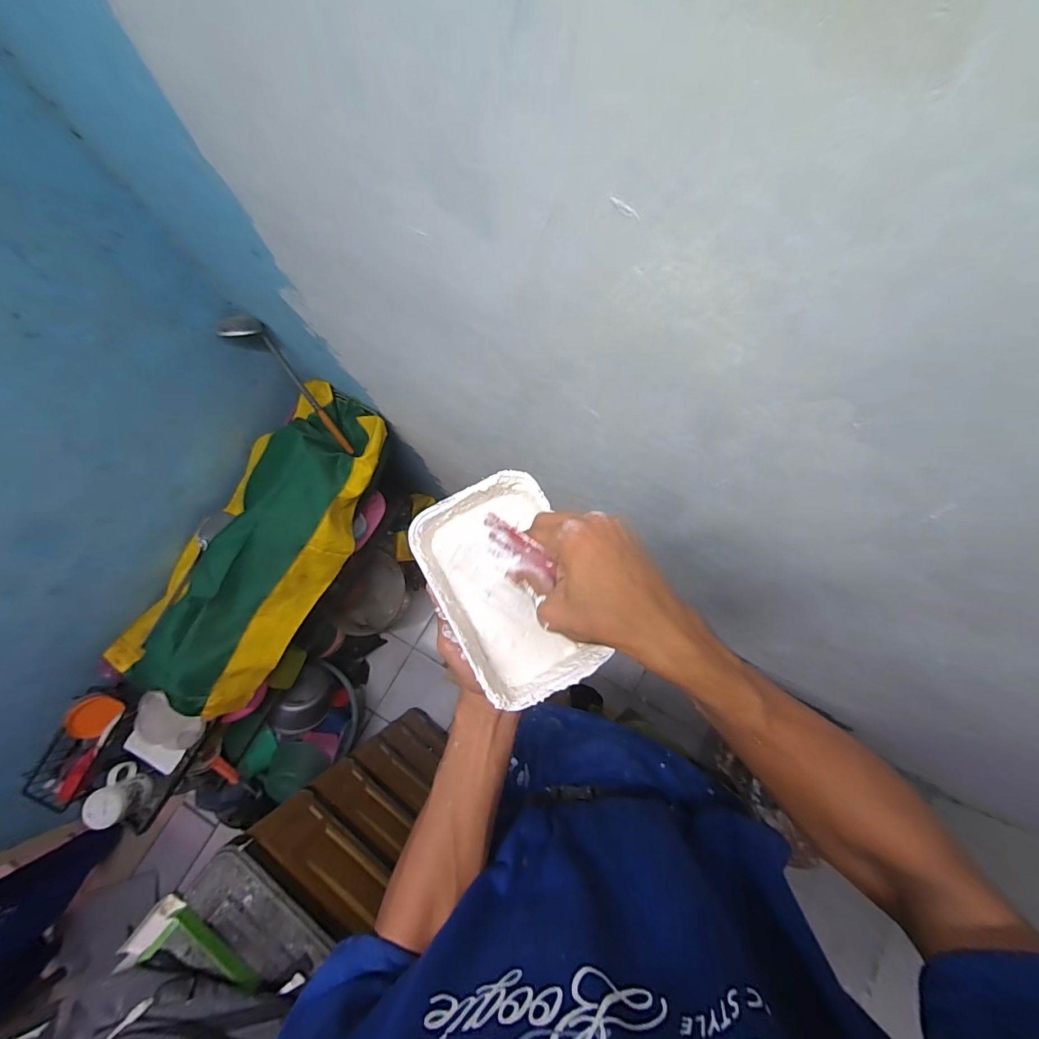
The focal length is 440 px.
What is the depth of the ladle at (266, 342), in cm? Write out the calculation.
Endpoints: (217, 326), (355, 454)
True size ~ 42.2 cm
Apparent size = sqrt((355 - 217)**2 + (454 - 326)**2) = 188 px
Distance = focal length * true size / apparent size = 440 * 42.2 / 188 = 98.8 cm
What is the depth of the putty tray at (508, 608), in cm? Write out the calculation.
Endpoints: (458, 491), (550, 697)
True size ~ 19.1 cm
Apparent size = sqrt((550 - 458)**2 + (697 - 491)**2) = 226 px
Distance = focal length * true size / apparent size = 440 * 19.1 / 226 = 37.2 cm
